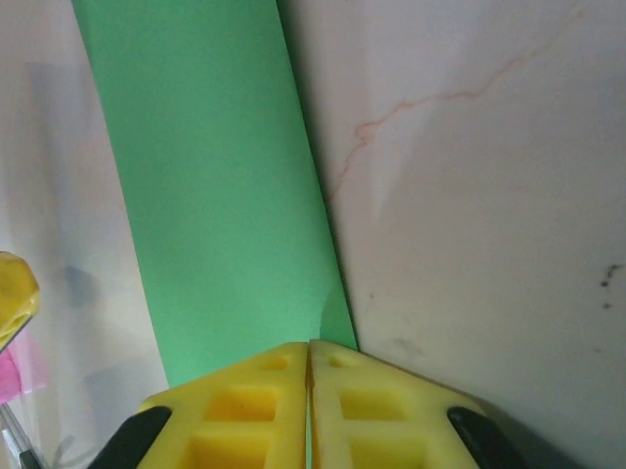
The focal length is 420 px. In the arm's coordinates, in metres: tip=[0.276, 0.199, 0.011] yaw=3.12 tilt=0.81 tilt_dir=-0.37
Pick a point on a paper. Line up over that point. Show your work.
Paper: pixel (211, 170)
Spot straight below the gripper: (316, 359)
Offset right in the picture ≈ -0.038 m
Offset up in the picture ≈ 0.039 m
Picture right, in the arm's axes = (cos(yaw), sin(yaw)) = (cos(3.12), sin(3.12)) = (-1.000, 0.022)
Picture up, in the arm's axes = (-sin(yaw), cos(yaw)) = (-0.022, -1.000)
Move = offset right * picture right + offset up * picture up = -0.038 * (-1.000, 0.022) + 0.039 * (-0.022, -1.000) = (0.037, -0.040) m
New position = tip + move = (0.276, 0.199) + (0.037, -0.040) = (0.313, 0.159) m
Length of the move = sqrt(0.037^2 + (-0.040)^2) = 0.054 m
Lined up before the move (within 0.02 m)? 0.054 >= 0.02, so no
